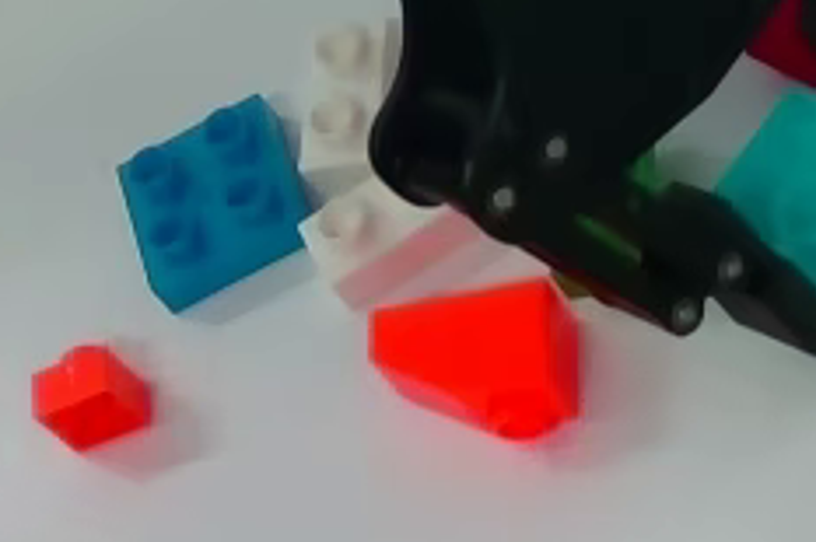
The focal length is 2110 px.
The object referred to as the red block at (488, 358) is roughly 3 cm long.
